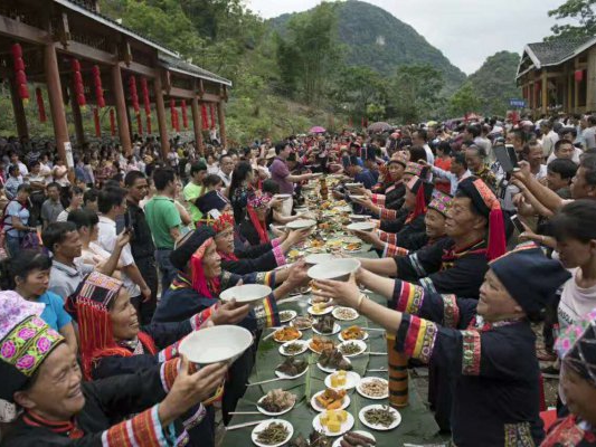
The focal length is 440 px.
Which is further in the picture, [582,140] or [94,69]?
[94,69]

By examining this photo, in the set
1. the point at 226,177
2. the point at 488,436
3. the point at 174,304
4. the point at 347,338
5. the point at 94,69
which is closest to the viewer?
the point at 488,436

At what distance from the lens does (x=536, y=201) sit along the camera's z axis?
4.03m

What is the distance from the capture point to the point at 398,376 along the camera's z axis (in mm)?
2883

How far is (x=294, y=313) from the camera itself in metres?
4.41

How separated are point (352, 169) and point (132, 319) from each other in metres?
8.56

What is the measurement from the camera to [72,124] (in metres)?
26.5

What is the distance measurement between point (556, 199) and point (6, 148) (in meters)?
15.2

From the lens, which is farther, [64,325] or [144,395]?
[64,325]

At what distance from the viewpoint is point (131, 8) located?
28.6 m

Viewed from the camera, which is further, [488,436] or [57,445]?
[488,436]

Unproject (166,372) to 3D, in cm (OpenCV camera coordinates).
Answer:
(-64, 72, 211)

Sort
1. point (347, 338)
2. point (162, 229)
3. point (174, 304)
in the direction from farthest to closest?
point (162, 229) > point (347, 338) > point (174, 304)

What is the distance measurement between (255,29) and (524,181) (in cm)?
4618

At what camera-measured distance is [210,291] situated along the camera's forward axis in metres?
3.23

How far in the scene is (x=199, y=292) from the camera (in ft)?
10.2

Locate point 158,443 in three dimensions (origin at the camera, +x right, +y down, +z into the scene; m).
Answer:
(-0.56, 0.87, 1.75)

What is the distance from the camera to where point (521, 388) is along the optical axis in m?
2.03

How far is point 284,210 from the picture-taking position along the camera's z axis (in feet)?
25.6

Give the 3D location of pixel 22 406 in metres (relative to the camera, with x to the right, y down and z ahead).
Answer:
(-1.03, 0.68, 1.64)

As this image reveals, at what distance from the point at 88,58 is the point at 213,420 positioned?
10.9 meters

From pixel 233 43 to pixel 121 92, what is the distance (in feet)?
74.0

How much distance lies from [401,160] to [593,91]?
18719mm
